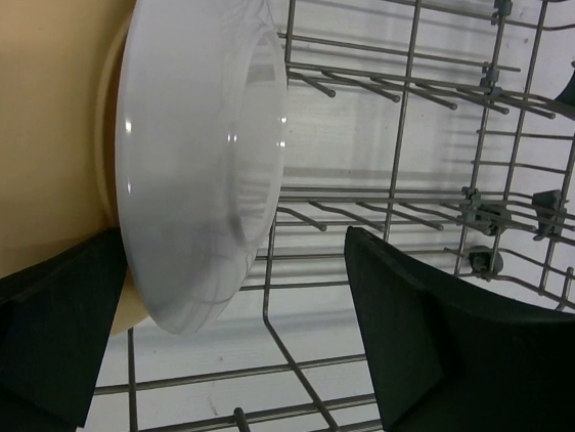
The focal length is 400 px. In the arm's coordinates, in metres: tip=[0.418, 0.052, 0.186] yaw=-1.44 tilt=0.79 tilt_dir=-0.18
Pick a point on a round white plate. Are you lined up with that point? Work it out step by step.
Round white plate: pixel (201, 135)
Where the gripper would land, going straight down: (229, 231)
Gap right in the picture ~ -0.013 m
Gap up in the picture ~ 0.037 m
Picture right, in the arm's axes = (cos(yaw), sin(yaw)) = (cos(-1.44), sin(-1.44)) = (0.130, -0.991)
Picture up, in the arm's axes = (-sin(yaw), cos(yaw)) = (0.991, 0.130)
Move = gap right * picture right + gap up * picture up = -0.013 * (0.130, -0.991) + 0.037 * (0.991, 0.130) = (0.035, 0.018) m
Target = tip + move = (0.418, 0.052) + (0.035, 0.018) = (0.453, 0.070) m
Distance to move = sqrt(0.035**2 + 0.018**2) = 0.039 m
Lined up (within 0.02 m)? 0.039 >= 0.02, so no
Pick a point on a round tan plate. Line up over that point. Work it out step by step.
Round tan plate: pixel (18, 115)
Where the gripper would land, going straight down: (229, 231)
Gap right in the picture ~ -0.065 m
Gap up in the picture ~ 0.044 m
Picture right, in the arm's axes = (cos(yaw), sin(yaw)) = (cos(-1.44), sin(-1.44)) = (0.130, -0.991)
Picture up, in the arm's axes = (-sin(yaw), cos(yaw)) = (0.991, 0.130)
Move = gap right * picture right + gap up * picture up = -0.065 * (0.130, -0.991) + 0.044 * (0.991, 0.130) = (0.035, 0.070) m
Target = tip + move = (0.418, 0.052) + (0.035, 0.070) = (0.453, 0.122) m
Distance to move = sqrt(0.035**2 + 0.070**2) = 0.078 m
Lined up to begin with (within 0.02 m)? 0.078 >= 0.02, so no
